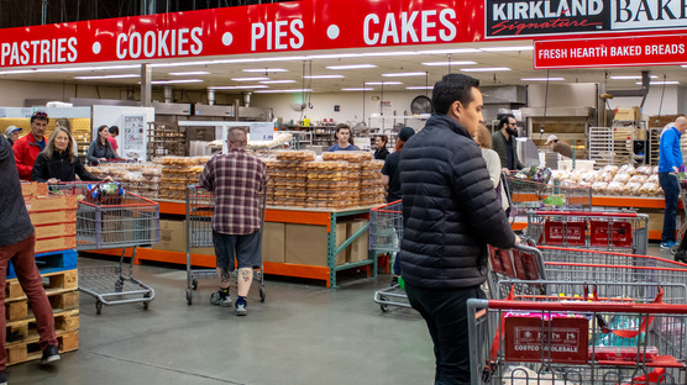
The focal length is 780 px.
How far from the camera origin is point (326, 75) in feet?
64.0

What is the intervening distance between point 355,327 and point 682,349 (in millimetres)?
3729

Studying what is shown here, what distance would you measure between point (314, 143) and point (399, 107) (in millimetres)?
5507

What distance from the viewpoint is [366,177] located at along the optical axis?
8.51 metres

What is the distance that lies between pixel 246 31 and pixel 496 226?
11597 mm

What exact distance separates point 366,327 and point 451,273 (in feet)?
10.8

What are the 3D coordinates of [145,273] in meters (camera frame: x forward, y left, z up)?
(8.77, 2.25, -0.92)

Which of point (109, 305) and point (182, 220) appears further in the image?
point (182, 220)

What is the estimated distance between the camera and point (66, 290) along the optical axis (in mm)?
5370

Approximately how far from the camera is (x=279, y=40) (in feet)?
44.9

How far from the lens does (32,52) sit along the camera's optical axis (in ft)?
54.4

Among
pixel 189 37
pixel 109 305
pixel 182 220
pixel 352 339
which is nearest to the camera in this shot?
pixel 352 339

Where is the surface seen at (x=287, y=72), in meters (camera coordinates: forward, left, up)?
(18.93, 1.37, 2.94)

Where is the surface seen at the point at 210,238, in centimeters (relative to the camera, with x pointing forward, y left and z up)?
(774, 133, -46)

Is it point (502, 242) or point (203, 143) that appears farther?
point (203, 143)

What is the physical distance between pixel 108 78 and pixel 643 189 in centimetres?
1487

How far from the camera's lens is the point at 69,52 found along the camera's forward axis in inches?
632

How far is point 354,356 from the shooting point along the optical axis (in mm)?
5390

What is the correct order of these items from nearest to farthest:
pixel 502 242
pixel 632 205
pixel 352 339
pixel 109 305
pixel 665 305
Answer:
1. pixel 665 305
2. pixel 502 242
3. pixel 352 339
4. pixel 109 305
5. pixel 632 205

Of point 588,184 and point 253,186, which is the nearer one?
point 253,186

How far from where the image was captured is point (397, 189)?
25.8 ft

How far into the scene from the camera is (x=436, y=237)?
310 centimetres

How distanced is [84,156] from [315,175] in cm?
697
